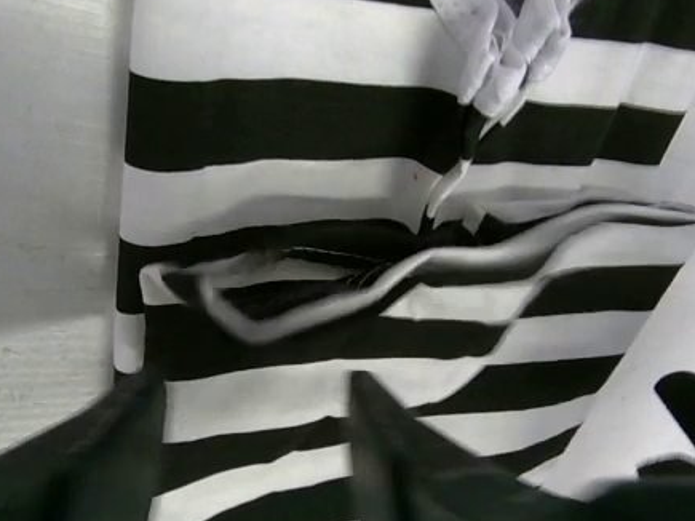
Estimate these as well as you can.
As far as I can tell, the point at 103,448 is 9 cm from the camera.
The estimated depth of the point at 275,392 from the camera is 17 cm.
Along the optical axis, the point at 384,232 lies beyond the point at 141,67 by 6 cm.
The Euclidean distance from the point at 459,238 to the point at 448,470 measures 12 cm.
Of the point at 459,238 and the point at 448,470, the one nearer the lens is the point at 448,470.
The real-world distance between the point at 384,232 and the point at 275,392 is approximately 6 cm.
